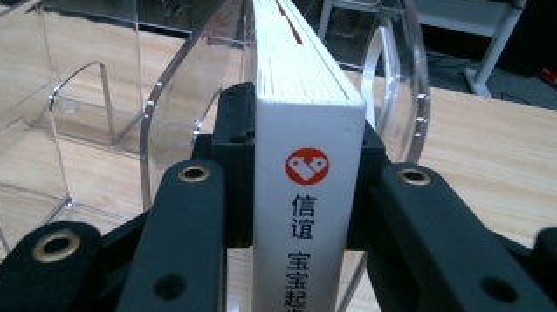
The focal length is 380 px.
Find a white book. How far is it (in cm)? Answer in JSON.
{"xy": [309, 100], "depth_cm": 6.5}
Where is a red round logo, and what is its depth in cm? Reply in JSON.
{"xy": [306, 164], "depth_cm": 6.9}
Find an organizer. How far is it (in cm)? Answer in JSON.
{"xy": [42, 117], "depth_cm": 19.3}
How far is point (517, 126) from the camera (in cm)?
35.1
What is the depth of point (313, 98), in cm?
6.6
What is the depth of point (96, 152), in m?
0.28
